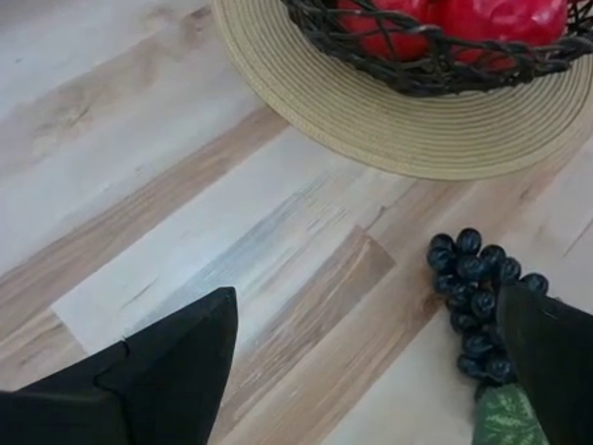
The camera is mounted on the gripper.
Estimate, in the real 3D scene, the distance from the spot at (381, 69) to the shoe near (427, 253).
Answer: I can't find the shoe in this picture.
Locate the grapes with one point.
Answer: (476, 307)
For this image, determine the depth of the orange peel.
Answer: I don't see an orange peel.
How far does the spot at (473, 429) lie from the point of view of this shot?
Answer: I'd say 26.9 centimeters.
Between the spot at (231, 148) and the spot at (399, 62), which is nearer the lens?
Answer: The spot at (399, 62) is closer to the camera.
